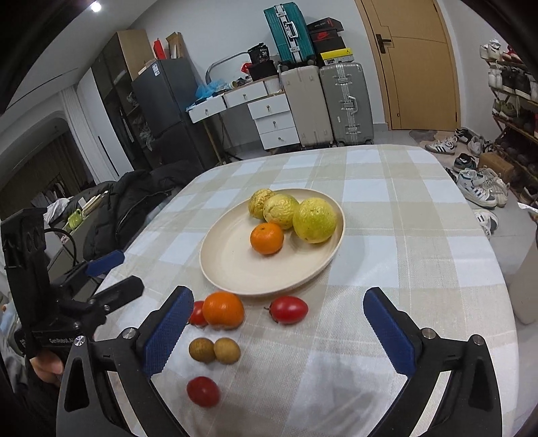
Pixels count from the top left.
Input: how wide would u say the orange is
Output: 0.049 m
Input: What distance separates the cream plate from the camera?
Output: 0.308 m
Input: Compute the depth of the black jacket in camera coordinates.
Output: 0.795 m
